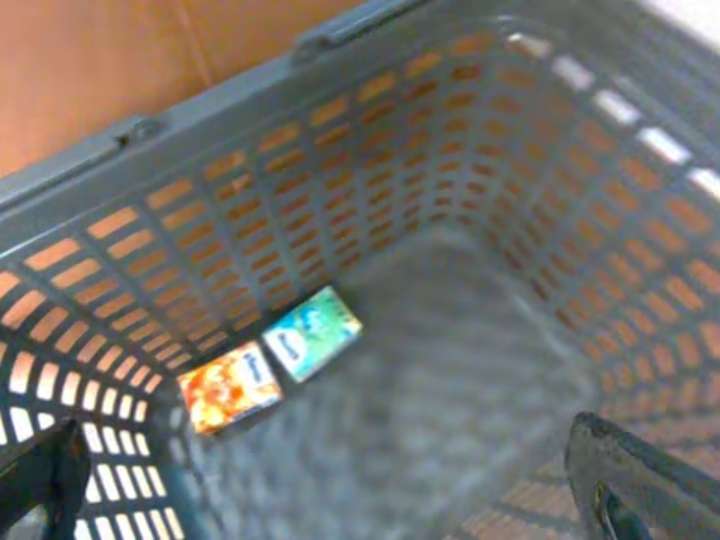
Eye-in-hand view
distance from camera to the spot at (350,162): 352 mm
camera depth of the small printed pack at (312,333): 423 mm
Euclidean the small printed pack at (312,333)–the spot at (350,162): 154 mm
